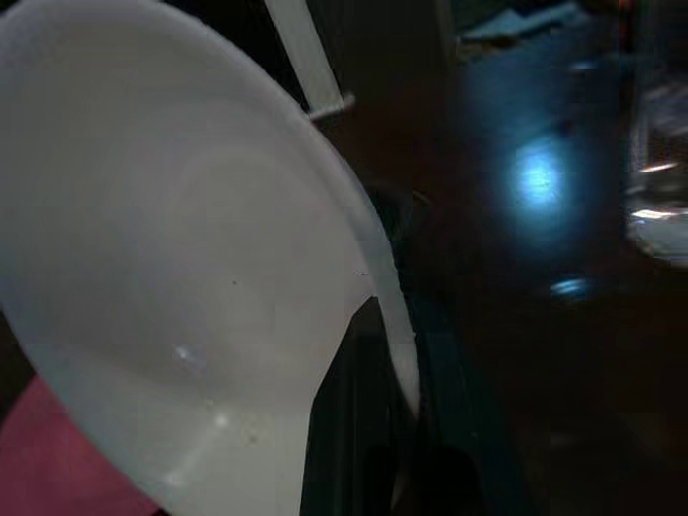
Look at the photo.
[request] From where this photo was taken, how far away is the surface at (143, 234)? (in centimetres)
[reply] About 14 cm
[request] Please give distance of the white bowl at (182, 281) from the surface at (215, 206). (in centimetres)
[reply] About 4 cm
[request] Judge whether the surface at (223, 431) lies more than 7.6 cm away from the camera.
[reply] Yes
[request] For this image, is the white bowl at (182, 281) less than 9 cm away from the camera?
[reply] No
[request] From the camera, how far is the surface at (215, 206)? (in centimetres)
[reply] About 12 cm
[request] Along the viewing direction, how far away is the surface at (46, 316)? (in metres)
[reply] About 0.15 m
